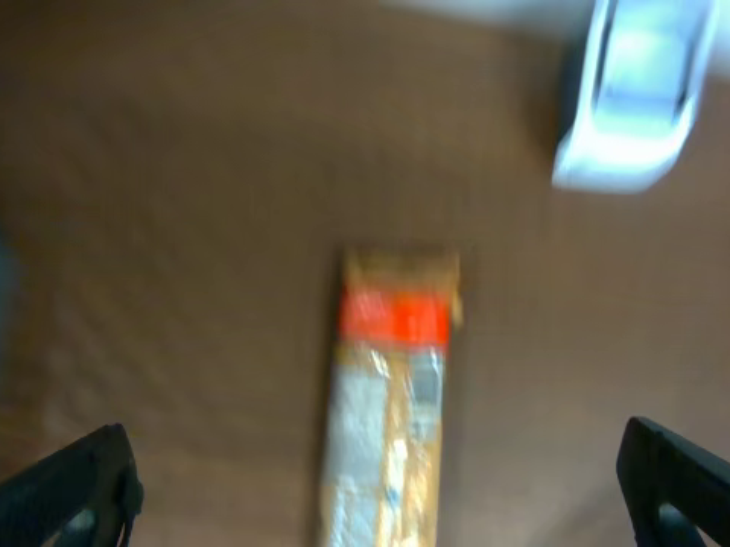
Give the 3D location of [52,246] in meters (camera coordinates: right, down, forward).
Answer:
(-0.240, -0.020, 0.384)

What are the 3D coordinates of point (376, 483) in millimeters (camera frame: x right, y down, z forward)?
(8, 144, 337)

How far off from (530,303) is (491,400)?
0.270 feet

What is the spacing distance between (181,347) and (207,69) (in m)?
0.23

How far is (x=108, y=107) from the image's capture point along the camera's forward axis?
1.311 ft

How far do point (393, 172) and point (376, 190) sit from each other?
21 mm

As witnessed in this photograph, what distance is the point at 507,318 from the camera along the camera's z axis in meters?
0.39

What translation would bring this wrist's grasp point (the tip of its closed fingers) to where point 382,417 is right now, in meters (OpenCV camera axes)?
(0.010, 0.065, 0.246)

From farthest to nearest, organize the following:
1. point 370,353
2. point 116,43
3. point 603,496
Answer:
point 116,43 > point 603,496 > point 370,353

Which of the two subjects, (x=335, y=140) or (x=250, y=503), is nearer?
(x=250, y=503)

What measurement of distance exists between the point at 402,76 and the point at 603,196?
19.4 cm

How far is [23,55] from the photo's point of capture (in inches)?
15.85

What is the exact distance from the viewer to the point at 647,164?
392 millimetres

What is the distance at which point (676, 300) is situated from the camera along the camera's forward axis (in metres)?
0.39

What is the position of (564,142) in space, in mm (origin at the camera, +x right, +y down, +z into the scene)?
(160, -105, 388)

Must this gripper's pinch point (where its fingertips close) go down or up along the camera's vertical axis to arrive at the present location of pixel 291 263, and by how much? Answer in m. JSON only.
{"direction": "up", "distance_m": 0.042}

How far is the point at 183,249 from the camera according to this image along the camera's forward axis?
38.7 centimetres

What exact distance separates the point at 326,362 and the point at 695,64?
34.5cm

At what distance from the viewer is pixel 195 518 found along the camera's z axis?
0.36m

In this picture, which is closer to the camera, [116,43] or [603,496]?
[603,496]

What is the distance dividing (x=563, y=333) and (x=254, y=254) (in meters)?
0.25

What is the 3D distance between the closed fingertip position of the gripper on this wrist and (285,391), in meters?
0.29

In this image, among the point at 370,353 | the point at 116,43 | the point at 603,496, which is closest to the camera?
the point at 370,353

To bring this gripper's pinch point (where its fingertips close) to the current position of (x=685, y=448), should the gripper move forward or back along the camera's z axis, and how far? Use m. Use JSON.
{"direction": "back", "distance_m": 0.018}

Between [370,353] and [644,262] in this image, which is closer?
[370,353]

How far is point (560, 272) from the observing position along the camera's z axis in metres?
0.39

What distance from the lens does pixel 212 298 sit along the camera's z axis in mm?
383
